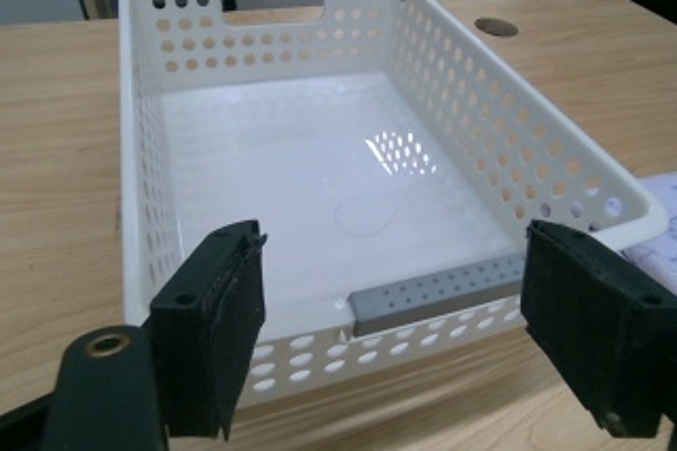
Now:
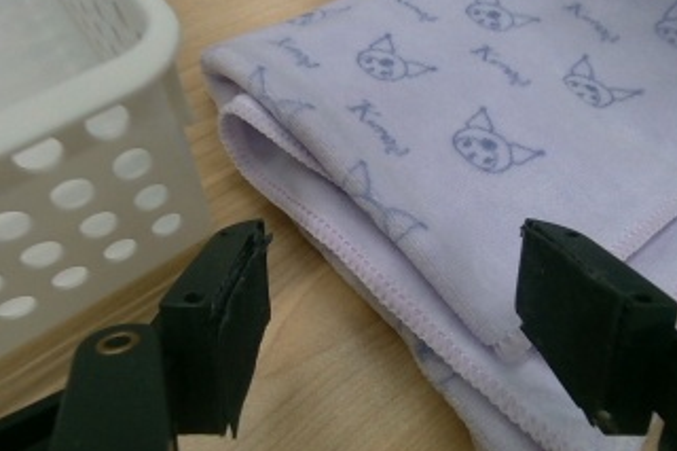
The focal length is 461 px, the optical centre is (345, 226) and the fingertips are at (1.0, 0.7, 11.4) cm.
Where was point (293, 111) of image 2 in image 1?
[644, 252]
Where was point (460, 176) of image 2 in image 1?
out of view
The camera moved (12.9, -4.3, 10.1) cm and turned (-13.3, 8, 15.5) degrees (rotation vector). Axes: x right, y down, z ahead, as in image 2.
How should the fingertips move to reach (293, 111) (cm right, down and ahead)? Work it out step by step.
Same point in image 1: (644, 252)
Lens distortion: small
Corrected for the turn = (644, 252) rotated by (13.3, -8, -15.5) degrees = (550, 78)
Shift in x = 550 − 293 = 257 px
Pixels from centre = 550 − 345 = 205 px
Depth = (focal length × move right − pixels from centre × move ahead) / shift = (461 × 12.9 − 205 × 10.1) / 257 = (5946.9 − 2070.5) / 257 = 3876.4 / 257 = 15.1 cm
Right of the camera = (x − centre x) × depth / focal length = (293 − 345) × 15.1 / 461 = -1.7 cm
Down from the camera = (y − centre y) × depth / focal length = (111 − 226) × 15.1 / 461 = -3.8 cm
From the fingertips = (right, down, depth) − fingertips = (-1.7, -3.8, 15.1) − (1.0, 0.7, 11.4) = (-2.7, -4.5, 3.7) cm
Would the fingertips close on that exact spot? no
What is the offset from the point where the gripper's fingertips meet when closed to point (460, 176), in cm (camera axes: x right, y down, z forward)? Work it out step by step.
Same point in image 1: out of view, so can't triangulate
Depth by eye ≈ 14.8 cm
Right of the camera = (x − centre x) × depth / focal length = (460 − 345) × 14.8 / 461 = 3.7 cm
Down from the camera = (y − centre y) × depth / focal length = (176 − 226) × 14.8 / 461 = -1.6 cm
From the fingertips = (right, down, depth) − fingertips = (3.7, -1.6, 14.8) − (1.0, 0.7, 11.4) = (2.7, -2.3, 3.4) cm
Would the fingertips close on that exact spot? no
